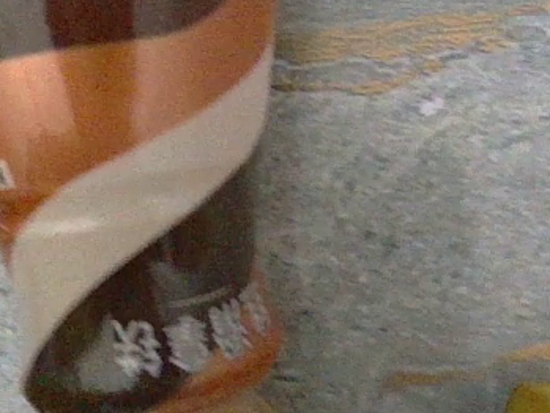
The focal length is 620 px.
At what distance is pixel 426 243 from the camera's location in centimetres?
10.4

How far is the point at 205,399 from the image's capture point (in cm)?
7.6

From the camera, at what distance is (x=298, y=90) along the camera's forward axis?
10.8cm

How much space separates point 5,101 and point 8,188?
10mm

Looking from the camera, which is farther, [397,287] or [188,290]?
[397,287]

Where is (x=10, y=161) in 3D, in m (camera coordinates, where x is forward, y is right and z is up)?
(0.068, -0.030, 0.005)

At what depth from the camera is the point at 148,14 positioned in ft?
0.21

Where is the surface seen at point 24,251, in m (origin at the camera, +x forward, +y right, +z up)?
(0.071, -0.030, -0.005)

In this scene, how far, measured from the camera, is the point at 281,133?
0.354ft

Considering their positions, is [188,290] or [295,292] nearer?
[188,290]

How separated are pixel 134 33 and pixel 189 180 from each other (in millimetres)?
18

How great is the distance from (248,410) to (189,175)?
3.4 cm

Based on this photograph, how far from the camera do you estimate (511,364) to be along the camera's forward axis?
0.10m

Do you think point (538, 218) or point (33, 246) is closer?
point (33, 246)

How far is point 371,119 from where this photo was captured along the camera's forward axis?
0.347ft

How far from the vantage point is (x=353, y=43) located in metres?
0.11

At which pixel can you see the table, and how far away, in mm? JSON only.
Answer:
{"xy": [498, 122], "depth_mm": 103}

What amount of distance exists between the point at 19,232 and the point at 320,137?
54mm

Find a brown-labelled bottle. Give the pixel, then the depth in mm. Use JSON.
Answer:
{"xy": [120, 93], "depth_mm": 66}
